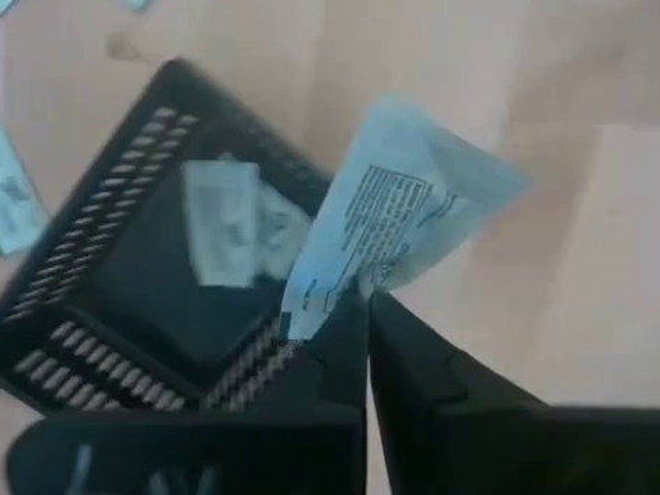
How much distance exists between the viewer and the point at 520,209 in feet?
0.772

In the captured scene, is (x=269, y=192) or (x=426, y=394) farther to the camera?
(x=269, y=192)

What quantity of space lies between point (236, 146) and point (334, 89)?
5.3 cm

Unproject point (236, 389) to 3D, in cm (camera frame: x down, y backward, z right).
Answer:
(6.8, -22.0, -4.5)

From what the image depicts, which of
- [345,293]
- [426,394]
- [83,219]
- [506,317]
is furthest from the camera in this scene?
[506,317]

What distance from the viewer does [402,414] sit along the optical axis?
7.0 centimetres

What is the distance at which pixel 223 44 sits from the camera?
206 millimetres

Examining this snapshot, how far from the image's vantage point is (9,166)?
0.700 feet

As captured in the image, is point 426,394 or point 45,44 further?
point 45,44

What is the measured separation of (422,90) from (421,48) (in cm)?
1.8

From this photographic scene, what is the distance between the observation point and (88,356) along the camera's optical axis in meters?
0.219

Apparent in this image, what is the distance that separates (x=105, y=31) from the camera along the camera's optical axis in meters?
0.201

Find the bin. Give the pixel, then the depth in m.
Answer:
(74,316), 0.226 m

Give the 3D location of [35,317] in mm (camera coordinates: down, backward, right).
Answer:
(32, -205, -136)

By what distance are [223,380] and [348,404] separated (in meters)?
0.189

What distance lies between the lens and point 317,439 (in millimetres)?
36

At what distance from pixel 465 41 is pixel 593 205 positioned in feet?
0.344

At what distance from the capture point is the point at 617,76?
0.221m
